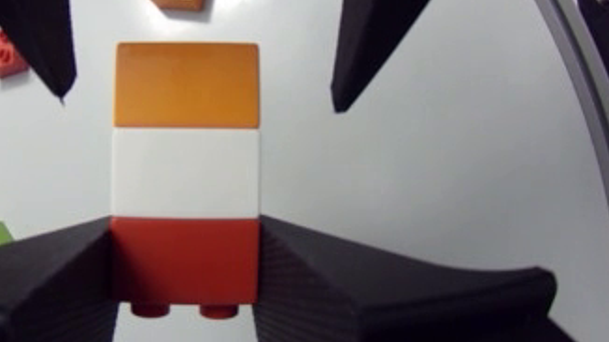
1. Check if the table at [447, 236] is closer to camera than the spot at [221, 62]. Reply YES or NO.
NO.
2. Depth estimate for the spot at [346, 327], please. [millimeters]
44 millimeters.
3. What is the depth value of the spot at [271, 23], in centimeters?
24.3 centimeters.
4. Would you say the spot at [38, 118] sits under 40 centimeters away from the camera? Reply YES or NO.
YES.
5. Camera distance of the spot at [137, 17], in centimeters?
24.8 centimeters.
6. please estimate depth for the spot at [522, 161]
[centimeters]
23.0 centimeters.
